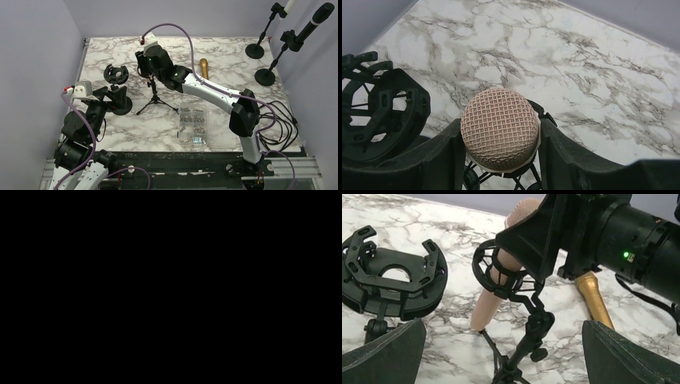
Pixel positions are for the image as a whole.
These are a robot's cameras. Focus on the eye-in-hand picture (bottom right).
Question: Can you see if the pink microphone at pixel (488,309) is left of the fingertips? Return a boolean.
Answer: True

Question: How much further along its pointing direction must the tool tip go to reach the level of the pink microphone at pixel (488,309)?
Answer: Close to 166 mm.

